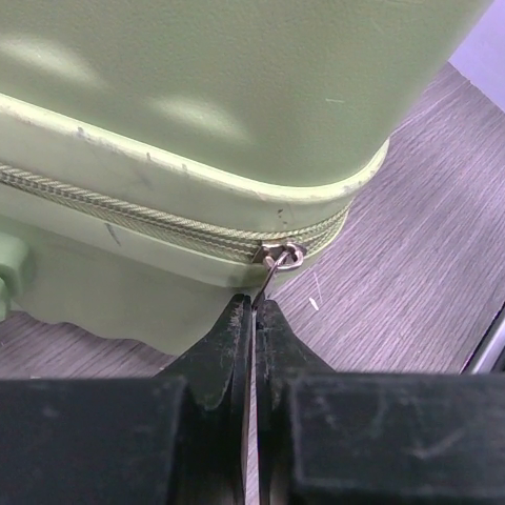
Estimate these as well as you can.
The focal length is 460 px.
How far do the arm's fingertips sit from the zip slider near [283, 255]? approx 1.5 inches
